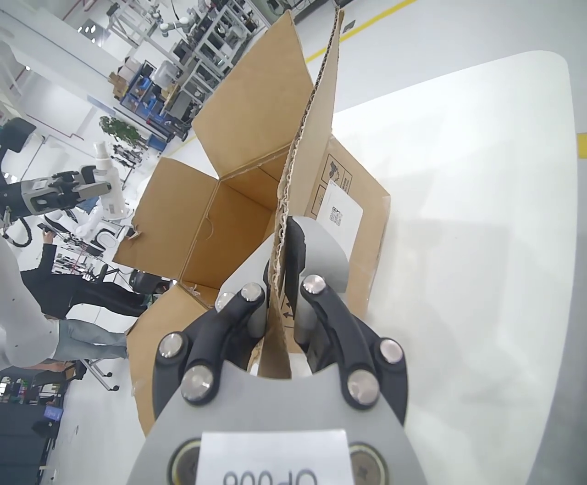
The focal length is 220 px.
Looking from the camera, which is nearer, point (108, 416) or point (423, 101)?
point (423, 101)

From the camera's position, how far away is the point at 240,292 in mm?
85

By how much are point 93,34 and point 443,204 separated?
717.6 cm

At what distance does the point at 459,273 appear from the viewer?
0.251 metres

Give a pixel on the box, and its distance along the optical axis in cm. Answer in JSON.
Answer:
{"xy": [256, 93], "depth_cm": 29.0}

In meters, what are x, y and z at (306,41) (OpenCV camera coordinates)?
(0.263, -2.271, 2.480)

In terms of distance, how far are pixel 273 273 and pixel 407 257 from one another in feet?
0.885

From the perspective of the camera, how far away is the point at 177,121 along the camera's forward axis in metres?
4.897

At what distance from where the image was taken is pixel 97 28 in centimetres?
416.3

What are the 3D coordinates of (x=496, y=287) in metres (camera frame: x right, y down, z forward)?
(0.231, 0.058, 0.221)

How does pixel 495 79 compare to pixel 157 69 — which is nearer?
pixel 495 79

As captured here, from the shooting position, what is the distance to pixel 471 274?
0.243 m

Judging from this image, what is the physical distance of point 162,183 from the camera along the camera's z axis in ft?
1.342

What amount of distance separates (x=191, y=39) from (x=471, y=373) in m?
5.785

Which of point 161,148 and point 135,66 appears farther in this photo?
point 161,148

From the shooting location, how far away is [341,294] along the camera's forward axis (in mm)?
98

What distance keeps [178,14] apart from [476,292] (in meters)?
6.415

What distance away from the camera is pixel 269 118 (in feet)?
0.982
